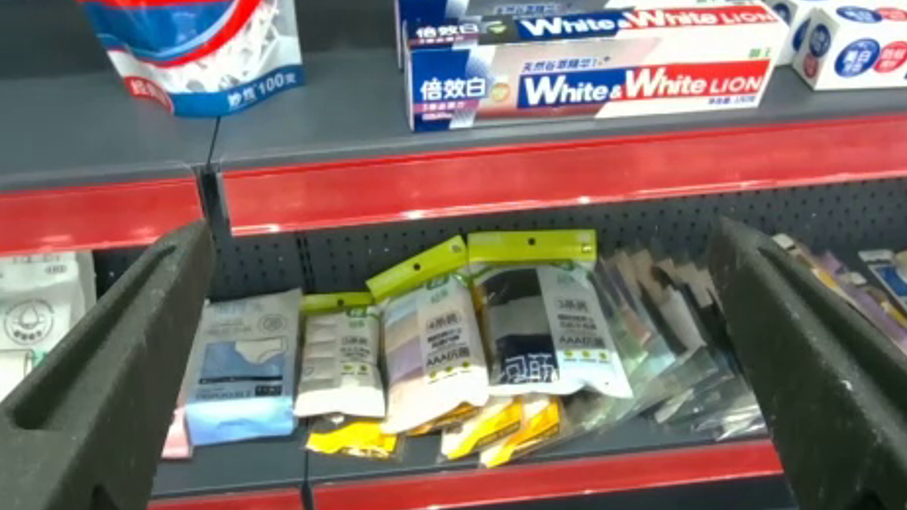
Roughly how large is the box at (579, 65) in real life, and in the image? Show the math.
Real span ≈ 22.0 cm
Endpoints: (407, 78), (773, 51)
Apparent span = √((773 − 407)² + (78 − 51)²) = 367 px
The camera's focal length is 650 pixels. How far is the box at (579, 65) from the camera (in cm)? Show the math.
Depth = focal length × real span / apparent span = 650 × 22.0 / 367 = 39.0 cm
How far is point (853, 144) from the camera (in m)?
0.406
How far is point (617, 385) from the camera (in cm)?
66.0
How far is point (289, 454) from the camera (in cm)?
72.1
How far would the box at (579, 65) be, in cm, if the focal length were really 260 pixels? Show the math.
Depth = focal length × real span / apparent span = 260 × 22.0 / 367 = 15.6 cm
